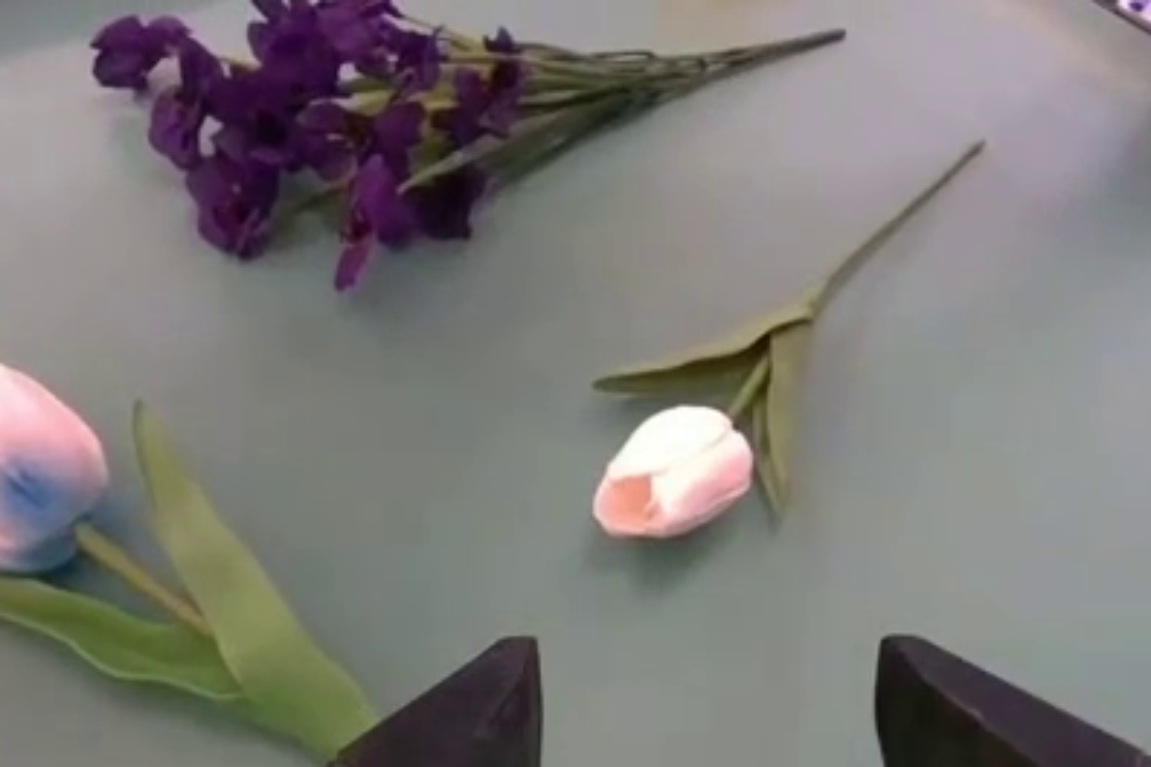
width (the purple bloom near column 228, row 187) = 2.2 centimeters
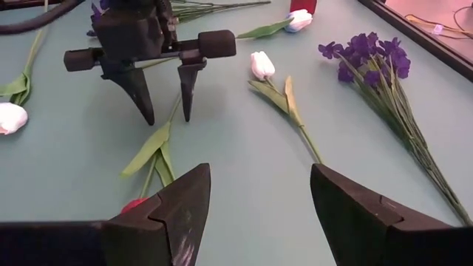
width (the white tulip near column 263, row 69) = 2.9 centimeters
